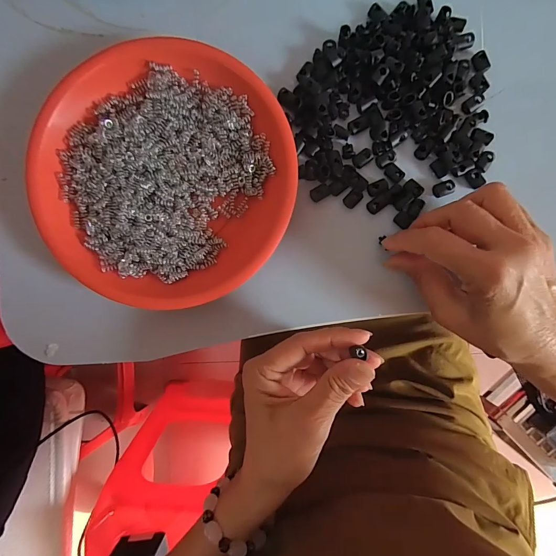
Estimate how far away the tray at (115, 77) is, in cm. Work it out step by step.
Edge pixels: (25, 172), (296, 172)
True size ≈ 21.1 cm
Apparent size = 296 - 25 = 271 px
Focal length ≈ 330 px
Distance = focal length × true size / apparent size = 330 × 21.1 / 271 = 25.7 cm
